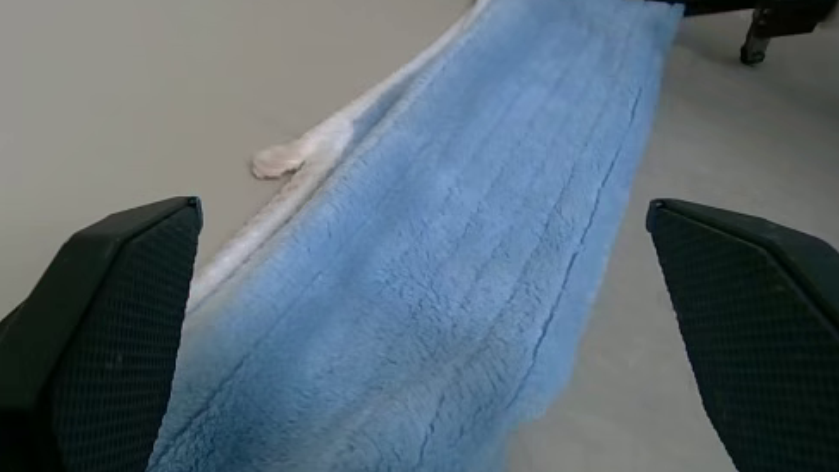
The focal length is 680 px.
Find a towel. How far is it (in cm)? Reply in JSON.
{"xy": [359, 374], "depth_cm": 16.9}
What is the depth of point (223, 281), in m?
0.19
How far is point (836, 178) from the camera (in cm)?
27.7
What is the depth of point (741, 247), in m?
0.08
